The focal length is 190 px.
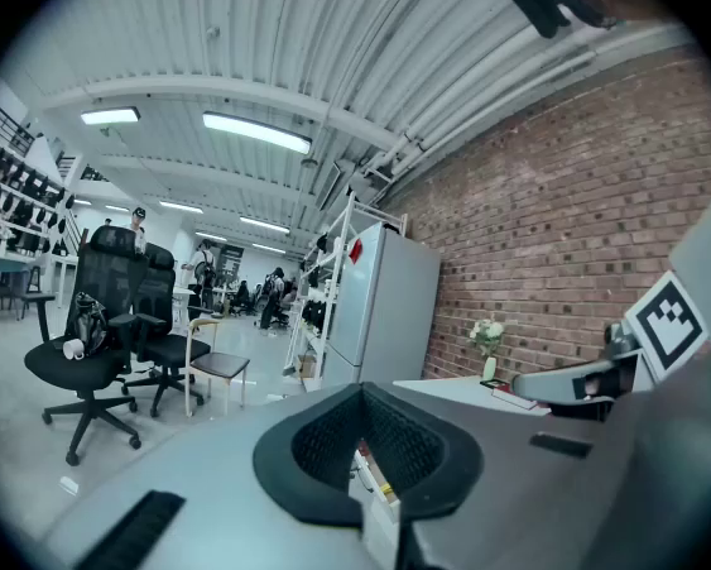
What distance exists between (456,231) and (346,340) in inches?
43.35

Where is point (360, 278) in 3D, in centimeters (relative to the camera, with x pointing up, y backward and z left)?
(4.0, -116.9, -3.1)

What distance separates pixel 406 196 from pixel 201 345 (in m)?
2.48

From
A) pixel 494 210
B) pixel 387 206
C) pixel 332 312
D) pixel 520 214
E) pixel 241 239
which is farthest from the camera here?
pixel 241 239

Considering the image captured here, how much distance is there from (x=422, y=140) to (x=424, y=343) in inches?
67.37

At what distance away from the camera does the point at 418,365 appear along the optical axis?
3.901ft

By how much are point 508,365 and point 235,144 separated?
3605mm

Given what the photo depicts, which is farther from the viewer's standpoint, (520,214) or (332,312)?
(332,312)

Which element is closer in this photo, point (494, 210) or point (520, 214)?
point (520, 214)

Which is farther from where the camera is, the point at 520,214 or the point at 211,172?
the point at 211,172

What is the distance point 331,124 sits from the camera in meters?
1.55

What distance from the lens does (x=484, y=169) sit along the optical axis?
111.5 centimetres

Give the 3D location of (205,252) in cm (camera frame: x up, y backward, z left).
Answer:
(58.1, -275.9, 254.3)

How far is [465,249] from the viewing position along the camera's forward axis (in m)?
1.19

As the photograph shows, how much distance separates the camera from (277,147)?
7.046ft

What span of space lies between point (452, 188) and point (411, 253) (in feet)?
2.55

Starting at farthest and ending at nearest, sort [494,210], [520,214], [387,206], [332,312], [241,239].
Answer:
1. [241,239]
2. [387,206]
3. [332,312]
4. [494,210]
5. [520,214]

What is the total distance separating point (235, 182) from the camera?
2747 millimetres

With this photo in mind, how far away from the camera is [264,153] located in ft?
7.46

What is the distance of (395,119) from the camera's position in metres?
1.58

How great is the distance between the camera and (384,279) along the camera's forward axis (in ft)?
3.58

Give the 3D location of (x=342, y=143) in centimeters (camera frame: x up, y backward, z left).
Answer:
(170.0, -200.9, 15.9)

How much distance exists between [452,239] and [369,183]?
1424mm
